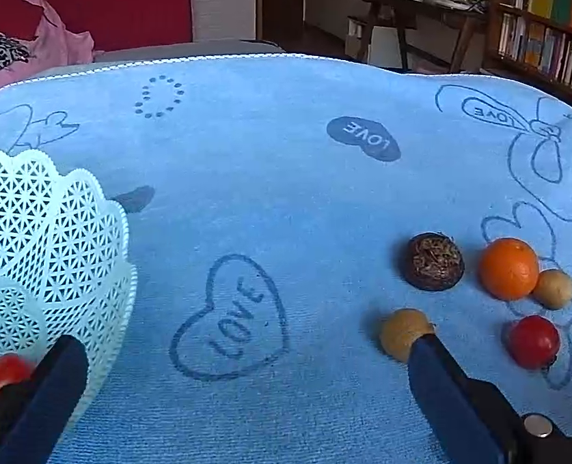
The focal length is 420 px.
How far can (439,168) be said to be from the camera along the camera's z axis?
34.3 cm

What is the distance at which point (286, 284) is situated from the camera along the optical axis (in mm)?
233

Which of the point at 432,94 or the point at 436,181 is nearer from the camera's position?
the point at 436,181

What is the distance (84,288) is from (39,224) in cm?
5.8

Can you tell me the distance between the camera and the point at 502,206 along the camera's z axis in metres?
0.304

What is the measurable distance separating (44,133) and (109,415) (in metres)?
0.288

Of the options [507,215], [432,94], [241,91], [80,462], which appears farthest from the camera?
[432,94]

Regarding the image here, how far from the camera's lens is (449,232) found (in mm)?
277

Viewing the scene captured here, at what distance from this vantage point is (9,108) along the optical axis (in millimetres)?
366

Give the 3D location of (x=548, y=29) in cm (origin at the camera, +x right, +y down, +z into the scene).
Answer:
(124.4, -91.7, 150.5)

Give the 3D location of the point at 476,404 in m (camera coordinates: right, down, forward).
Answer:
(0.041, 0.036, 0.077)

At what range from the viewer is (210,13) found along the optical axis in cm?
319.7

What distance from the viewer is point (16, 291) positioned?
0.203 meters

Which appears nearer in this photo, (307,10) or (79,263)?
(79,263)

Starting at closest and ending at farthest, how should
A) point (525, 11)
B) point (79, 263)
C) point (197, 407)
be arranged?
point (197, 407) → point (79, 263) → point (525, 11)

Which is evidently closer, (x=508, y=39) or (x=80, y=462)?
(x=80, y=462)

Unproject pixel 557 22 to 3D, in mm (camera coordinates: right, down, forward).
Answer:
(1248, -916, 1421)

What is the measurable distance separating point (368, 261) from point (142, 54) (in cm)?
253.7

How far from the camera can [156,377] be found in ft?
0.591

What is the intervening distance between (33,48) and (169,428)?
1.643 meters

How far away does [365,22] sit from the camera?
291.5 centimetres

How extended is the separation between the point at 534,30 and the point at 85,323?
216.3 cm

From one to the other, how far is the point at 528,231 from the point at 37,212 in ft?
1.106
